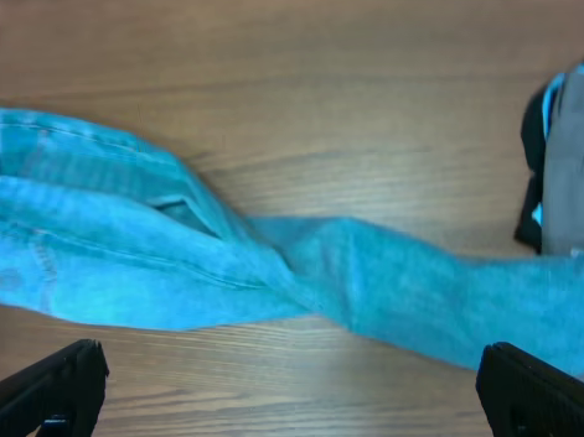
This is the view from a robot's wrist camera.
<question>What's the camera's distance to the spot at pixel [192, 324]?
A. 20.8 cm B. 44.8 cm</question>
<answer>B.</answer>
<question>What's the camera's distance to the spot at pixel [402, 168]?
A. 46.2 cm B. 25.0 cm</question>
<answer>A.</answer>
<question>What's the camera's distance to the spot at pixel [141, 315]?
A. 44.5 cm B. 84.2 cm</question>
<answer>A.</answer>
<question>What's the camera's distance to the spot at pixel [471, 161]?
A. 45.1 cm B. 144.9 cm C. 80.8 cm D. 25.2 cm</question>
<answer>A.</answer>
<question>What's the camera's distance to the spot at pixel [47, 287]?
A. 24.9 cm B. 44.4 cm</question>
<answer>B.</answer>
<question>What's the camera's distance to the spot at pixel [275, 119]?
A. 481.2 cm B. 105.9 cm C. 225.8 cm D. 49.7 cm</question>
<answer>D.</answer>
